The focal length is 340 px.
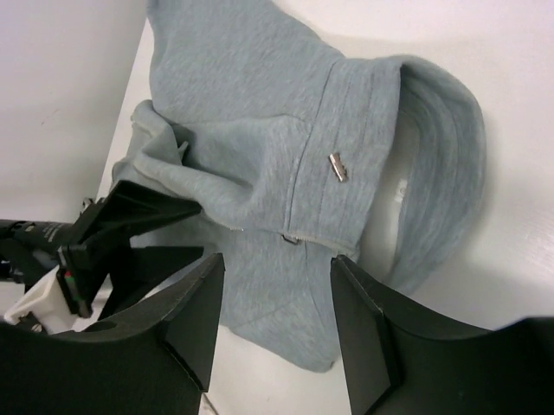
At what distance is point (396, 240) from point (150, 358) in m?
0.255

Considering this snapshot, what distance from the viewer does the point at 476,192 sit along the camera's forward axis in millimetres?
205

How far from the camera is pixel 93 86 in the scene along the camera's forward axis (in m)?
0.785

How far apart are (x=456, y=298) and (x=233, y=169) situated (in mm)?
240

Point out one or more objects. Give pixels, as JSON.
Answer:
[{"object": "jacket", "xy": [260, 130]}]

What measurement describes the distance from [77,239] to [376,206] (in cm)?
24.4

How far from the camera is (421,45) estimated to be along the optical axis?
29.6 centimetres

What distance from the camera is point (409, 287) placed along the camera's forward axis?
25.5 cm

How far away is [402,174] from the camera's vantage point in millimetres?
292

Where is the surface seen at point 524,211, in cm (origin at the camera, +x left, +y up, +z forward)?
(-16.6, 0.0, 23.2)

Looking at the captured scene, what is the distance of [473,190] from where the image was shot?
0.207m

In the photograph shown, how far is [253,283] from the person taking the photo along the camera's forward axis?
390mm

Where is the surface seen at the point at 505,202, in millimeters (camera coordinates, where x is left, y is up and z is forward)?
(-158, 6, 241)

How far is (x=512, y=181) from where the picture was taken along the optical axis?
23.9 centimetres

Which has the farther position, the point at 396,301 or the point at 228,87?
the point at 228,87

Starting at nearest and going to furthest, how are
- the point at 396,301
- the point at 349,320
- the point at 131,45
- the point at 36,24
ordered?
the point at 396,301
the point at 349,320
the point at 36,24
the point at 131,45

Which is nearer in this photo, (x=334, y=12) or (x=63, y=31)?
(x=334, y=12)

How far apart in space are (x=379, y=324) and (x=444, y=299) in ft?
0.700
